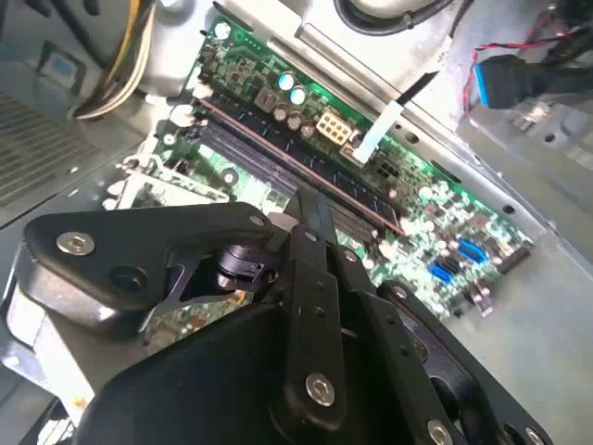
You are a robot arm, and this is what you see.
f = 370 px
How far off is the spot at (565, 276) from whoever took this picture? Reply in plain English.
Looks like 0.210 m.

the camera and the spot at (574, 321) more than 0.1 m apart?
yes

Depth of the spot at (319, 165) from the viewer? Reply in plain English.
Close to 0.209 m.

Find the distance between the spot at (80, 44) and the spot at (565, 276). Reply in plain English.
The distance is about 0.293 m.

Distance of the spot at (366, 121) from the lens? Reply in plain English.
Close to 0.193 m.

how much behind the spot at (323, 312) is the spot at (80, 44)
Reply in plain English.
0.102 m.

